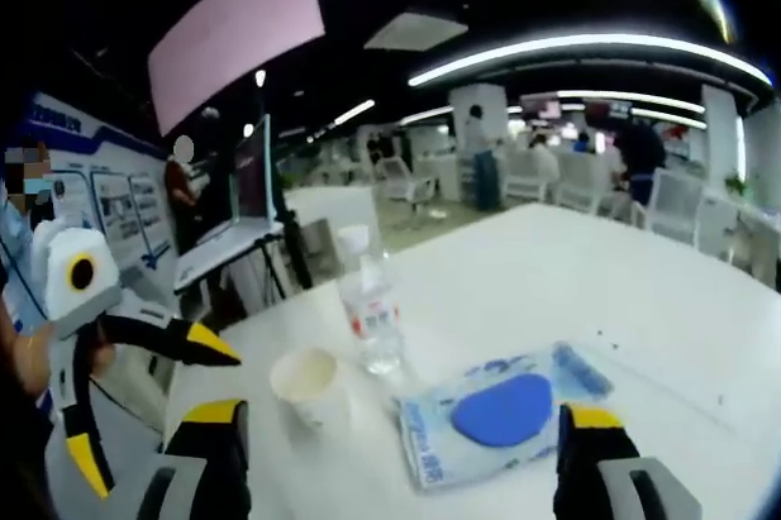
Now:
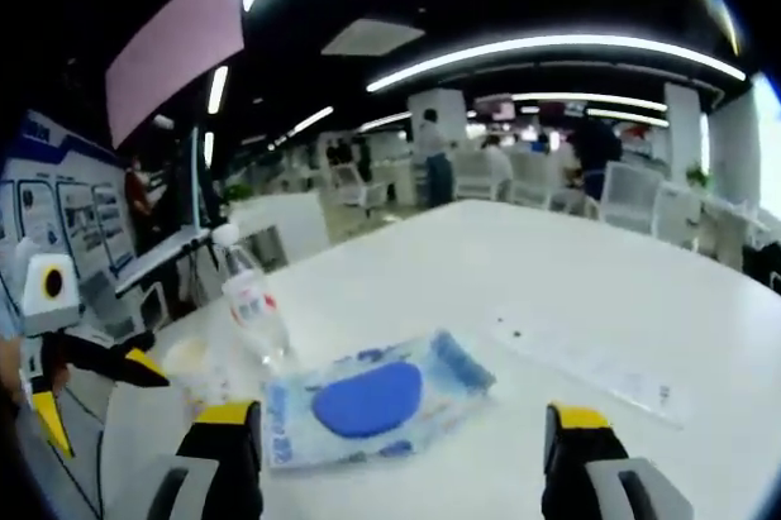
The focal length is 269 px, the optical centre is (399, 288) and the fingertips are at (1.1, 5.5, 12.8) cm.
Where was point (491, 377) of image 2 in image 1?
[611, 387]
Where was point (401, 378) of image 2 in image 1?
[533, 389]
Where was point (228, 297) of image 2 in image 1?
[351, 307]
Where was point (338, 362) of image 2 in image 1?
[468, 374]
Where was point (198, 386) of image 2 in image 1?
[324, 406]
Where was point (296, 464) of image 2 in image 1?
[451, 481]
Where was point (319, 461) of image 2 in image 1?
[474, 475]
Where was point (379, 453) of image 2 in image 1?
[530, 461]
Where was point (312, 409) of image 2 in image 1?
[451, 422]
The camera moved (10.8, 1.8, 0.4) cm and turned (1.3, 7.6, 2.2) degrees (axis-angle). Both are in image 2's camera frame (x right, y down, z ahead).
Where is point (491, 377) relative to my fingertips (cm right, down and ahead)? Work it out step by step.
In image 1: (611, 387)
Lens distortion: too large to triangulate
Depth ≈ 21.3 cm
Right of the camera ≈ 7.9 cm
Down from the camera ≈ 7.7 cm
Offset = (right, down, depth) − fingertips = (7.9, 7.7, 21.3) − (1.1, 5.5, 12.8) = (6.8, 2.2, 8.5) cm
If I closed now, would that point be between the fingertips? no
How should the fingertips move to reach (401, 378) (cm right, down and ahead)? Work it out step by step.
In image 1: (533, 389)
Lens distortion: too large to triangulate
Depth ≈ 25.0 cm
Right of the camera ≈ 0.2 cm
Down from the camera ≈ 8.8 cm
Offset = (right, down, depth) − fingertips = (0.2, 8.8, 25.0) − (1.1, 5.5, 12.8) = (-0.9, 3.3, 12.2) cm
If I closed now, would that point be between the fingertips? no
